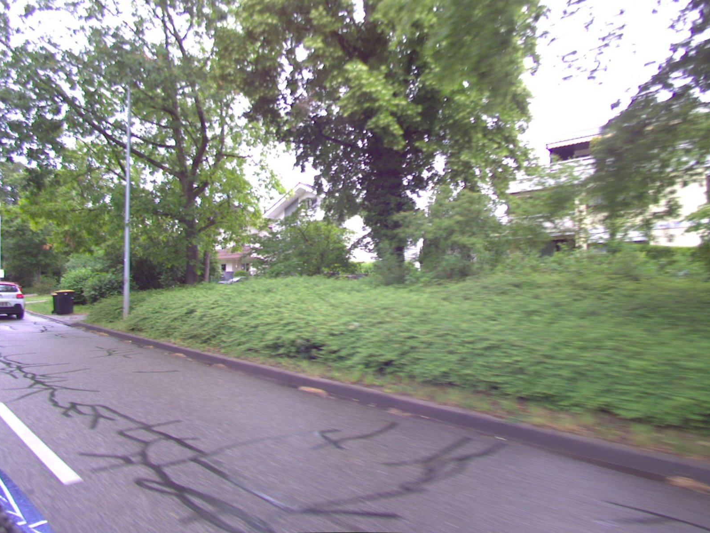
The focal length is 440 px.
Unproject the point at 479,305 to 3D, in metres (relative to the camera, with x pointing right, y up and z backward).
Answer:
(2.13, -0.65, -7.60)

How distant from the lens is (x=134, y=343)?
11.2m

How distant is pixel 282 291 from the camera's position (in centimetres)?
1095

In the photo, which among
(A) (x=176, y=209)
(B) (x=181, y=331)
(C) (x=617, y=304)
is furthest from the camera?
(A) (x=176, y=209)

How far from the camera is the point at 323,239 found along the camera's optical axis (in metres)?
19.5

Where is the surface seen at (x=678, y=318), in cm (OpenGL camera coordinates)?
(433, -67, -596)

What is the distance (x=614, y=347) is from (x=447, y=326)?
2.11m

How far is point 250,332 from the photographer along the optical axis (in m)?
8.74

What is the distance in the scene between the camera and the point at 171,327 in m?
10.8

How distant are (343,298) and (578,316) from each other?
4.36 meters

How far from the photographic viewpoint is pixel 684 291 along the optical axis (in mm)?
7865

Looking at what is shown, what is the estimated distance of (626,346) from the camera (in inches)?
196

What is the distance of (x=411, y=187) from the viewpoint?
16133mm

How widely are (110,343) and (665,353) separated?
41.0 ft

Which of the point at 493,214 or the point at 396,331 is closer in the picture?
the point at 396,331

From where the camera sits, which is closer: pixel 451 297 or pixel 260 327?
pixel 260 327

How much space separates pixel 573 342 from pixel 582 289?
381 cm

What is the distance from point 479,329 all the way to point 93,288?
21541 mm

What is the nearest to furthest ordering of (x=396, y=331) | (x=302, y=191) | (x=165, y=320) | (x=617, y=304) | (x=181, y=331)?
(x=396, y=331), (x=617, y=304), (x=181, y=331), (x=165, y=320), (x=302, y=191)

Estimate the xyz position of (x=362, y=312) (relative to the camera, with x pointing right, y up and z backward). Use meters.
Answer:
(0.14, -0.79, -7.92)

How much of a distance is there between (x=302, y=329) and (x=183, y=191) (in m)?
11.4

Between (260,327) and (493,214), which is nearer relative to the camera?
(260,327)

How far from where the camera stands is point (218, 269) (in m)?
28.5
